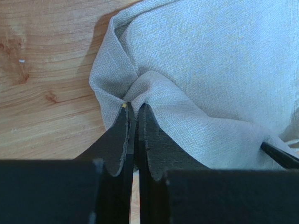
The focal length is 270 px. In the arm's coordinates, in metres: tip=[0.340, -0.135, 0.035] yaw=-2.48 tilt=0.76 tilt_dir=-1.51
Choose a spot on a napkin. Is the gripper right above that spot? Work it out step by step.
Napkin: pixel (218, 49)
Spot straight below the gripper: (122, 99)
Offset right in the picture ≈ 0.081 m
Offset up in the picture ≈ 0.024 m
Picture right, in the arm's axes = (cos(yaw), sin(yaw)) = (cos(-2.48), sin(-2.48)) = (-0.789, -0.614)
Picture up, in the arm's axes = (-sin(yaw), cos(yaw)) = (0.614, -0.789)
Move = offset right * picture right + offset up * picture up = 0.081 * (-0.789, -0.614) + 0.024 * (0.614, -0.789) = (-0.049, -0.069) m
Target = tip + move = (0.340, -0.135) + (-0.049, -0.069) = (0.291, -0.204) m
Length of the move = sqrt((-0.049)^2 + (-0.069)^2) = 0.085 m
Lined up (within 0.02 m)? 0.085 >= 0.02, so no
